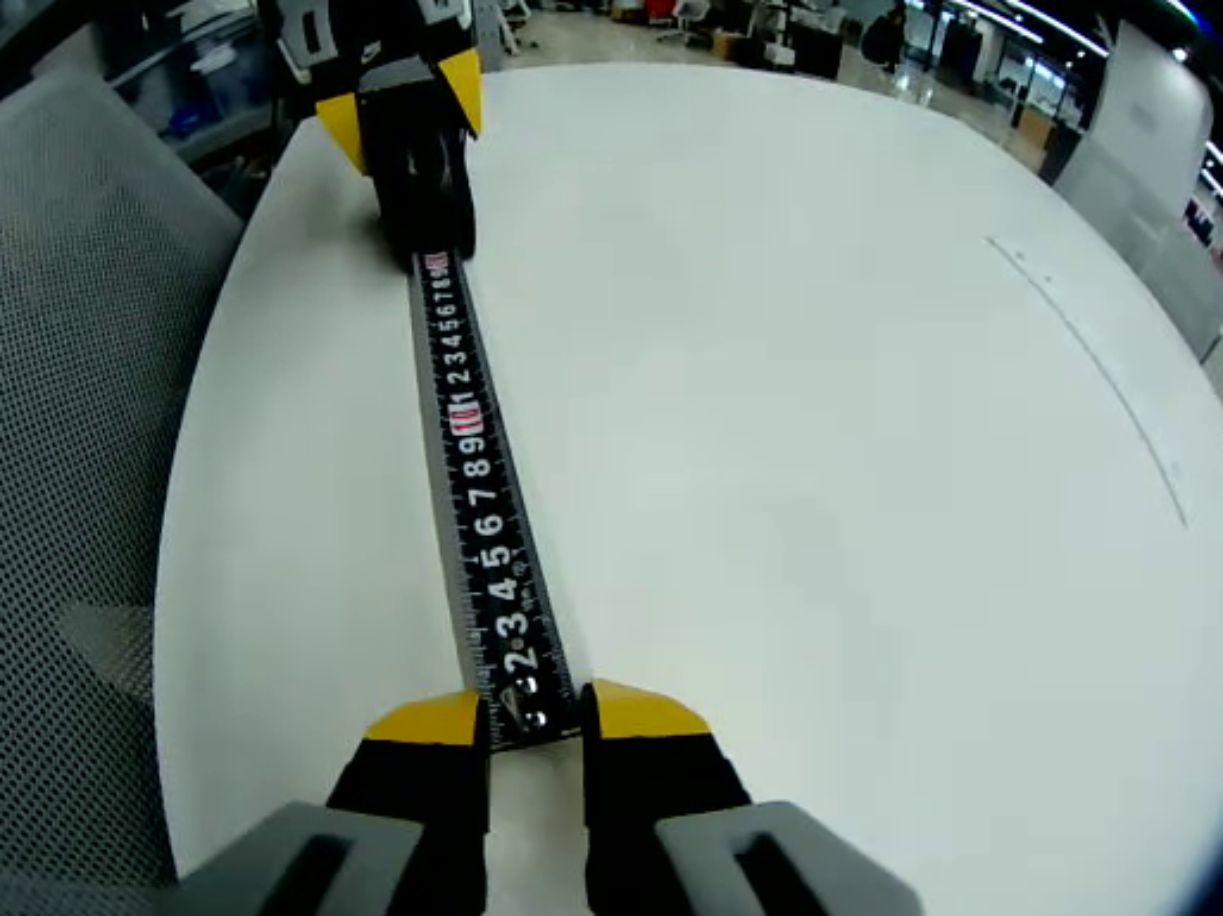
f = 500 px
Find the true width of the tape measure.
The true width of the tape measure is 2.5 cm.
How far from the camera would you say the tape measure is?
The camera depth at the tape measure is 12.3 cm.
